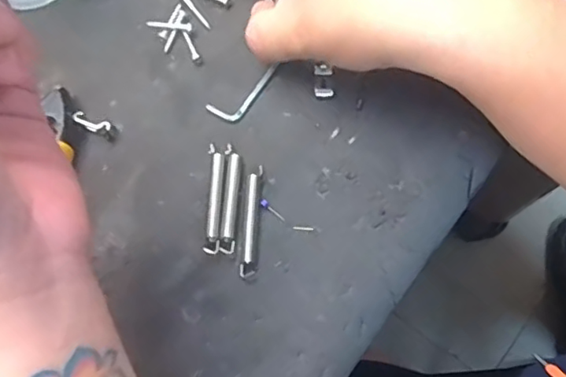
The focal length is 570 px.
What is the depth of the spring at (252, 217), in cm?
31.3
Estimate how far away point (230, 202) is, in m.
0.312
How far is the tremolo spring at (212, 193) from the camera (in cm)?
31.5
